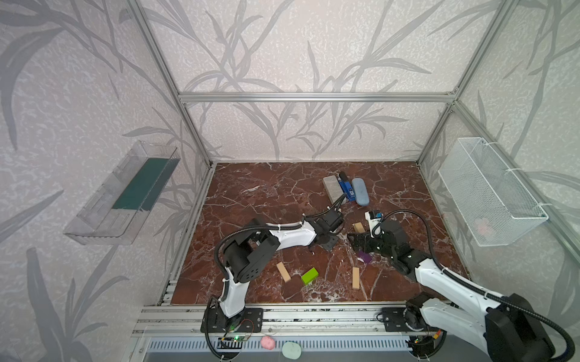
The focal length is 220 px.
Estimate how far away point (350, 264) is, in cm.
88.1
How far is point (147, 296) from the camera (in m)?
0.81
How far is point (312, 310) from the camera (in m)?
0.79
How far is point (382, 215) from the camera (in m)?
0.76
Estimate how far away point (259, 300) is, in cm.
79.8
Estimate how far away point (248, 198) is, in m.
1.09
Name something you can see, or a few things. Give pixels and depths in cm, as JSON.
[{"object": "green block", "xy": [307, 277], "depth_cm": 82.9}]
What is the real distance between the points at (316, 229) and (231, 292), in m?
0.28
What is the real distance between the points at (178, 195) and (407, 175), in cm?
113.4
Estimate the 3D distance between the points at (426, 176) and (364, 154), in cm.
36.5
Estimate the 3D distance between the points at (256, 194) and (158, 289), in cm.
54.0
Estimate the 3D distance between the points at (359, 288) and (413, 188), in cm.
58.4
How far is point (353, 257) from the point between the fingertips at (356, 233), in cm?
10.7
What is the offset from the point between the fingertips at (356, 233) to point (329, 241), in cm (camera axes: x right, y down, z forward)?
-10.9, 2.3, -2.3
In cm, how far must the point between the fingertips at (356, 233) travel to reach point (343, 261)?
12.8
